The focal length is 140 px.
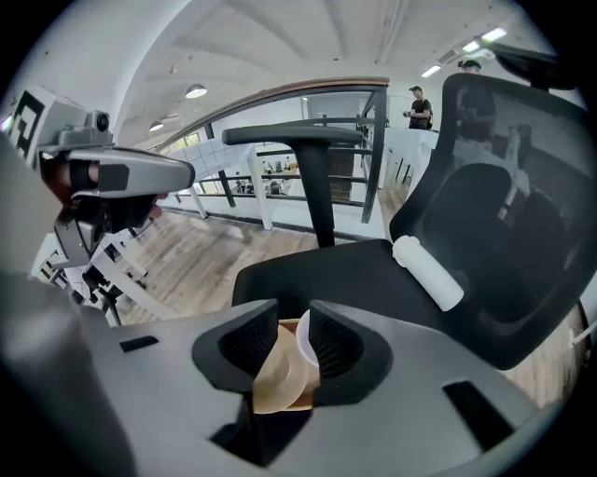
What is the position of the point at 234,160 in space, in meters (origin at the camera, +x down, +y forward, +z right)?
(-0.386, 0.659, -0.329)

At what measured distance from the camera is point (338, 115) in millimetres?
4456

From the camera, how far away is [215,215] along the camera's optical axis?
4.861 feet

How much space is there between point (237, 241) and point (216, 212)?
1.928 ft

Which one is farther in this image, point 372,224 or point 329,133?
point 372,224

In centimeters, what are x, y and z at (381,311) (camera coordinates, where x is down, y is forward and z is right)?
(15.5, 23.4, 16.7)

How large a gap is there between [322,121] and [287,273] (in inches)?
33.71

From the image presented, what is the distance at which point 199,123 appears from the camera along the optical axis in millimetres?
881

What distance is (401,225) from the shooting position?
1.125ft

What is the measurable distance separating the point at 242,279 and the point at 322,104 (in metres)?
6.591

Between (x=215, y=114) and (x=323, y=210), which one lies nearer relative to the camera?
(x=323, y=210)

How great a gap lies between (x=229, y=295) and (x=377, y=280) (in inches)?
31.63

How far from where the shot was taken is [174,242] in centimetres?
122.6

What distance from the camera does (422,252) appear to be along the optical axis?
0.900 feet

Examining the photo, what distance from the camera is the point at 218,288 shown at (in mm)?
801

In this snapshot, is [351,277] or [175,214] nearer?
[351,277]

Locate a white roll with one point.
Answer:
(428, 271)

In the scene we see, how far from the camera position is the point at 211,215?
151.0 centimetres
